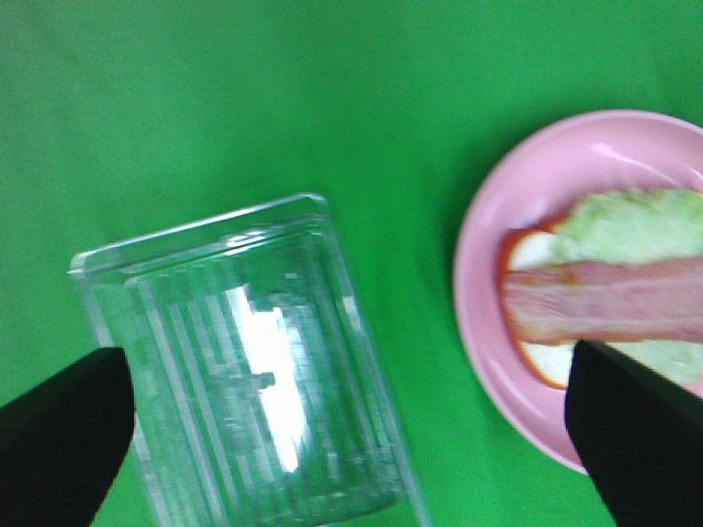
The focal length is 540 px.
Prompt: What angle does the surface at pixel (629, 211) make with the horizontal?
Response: 8 degrees

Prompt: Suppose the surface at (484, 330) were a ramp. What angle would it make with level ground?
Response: 44 degrees

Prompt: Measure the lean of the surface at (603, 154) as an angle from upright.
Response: 71 degrees

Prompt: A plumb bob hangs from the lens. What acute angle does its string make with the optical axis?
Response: 5 degrees

